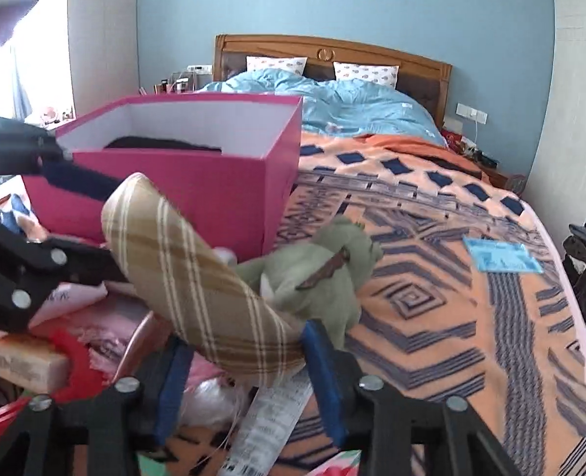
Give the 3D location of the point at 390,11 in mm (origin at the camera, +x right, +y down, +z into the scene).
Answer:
(757, -1577, 1602)

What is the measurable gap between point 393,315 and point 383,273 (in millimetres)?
49

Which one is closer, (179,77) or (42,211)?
(42,211)

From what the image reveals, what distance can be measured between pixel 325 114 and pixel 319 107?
0.074 m

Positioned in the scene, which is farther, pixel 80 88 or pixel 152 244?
pixel 80 88

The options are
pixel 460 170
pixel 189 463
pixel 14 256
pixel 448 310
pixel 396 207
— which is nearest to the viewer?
pixel 14 256

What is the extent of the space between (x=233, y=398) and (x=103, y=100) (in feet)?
9.494

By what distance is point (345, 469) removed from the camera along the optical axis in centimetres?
11.8

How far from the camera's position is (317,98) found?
4.693 feet

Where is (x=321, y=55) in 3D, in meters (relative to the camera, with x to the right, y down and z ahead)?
(0.247, -1.298, 1.864)

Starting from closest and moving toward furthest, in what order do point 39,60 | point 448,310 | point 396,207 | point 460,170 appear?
point 448,310, point 396,207, point 460,170, point 39,60

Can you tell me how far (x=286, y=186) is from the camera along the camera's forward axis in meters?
0.329

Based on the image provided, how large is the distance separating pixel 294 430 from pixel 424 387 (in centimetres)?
9.8

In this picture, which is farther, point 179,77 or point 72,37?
point 179,77

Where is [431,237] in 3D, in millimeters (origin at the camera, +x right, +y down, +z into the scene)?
(163, -2, 326)

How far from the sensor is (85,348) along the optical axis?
14.0 cm

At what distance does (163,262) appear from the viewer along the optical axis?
9.3 cm

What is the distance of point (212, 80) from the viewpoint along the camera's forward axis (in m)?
2.201

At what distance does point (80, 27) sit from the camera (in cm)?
153.0

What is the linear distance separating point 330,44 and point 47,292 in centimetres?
224.8

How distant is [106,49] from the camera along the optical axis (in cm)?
190.8

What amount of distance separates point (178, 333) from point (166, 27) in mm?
3004

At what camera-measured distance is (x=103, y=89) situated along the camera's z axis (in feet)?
6.780
